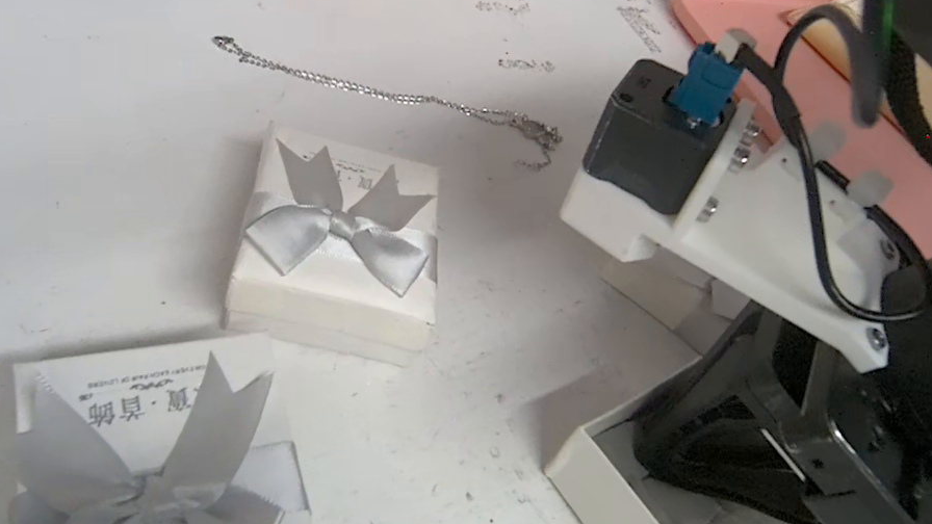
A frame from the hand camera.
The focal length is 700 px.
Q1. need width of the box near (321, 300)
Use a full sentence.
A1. The real width of the box near (321, 300) is roughly 7.2cm.

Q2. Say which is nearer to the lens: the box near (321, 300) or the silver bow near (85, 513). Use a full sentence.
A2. Comparing the box near (321, 300) with the silver bow near (85, 513), the nearer to the camera is the silver bow.

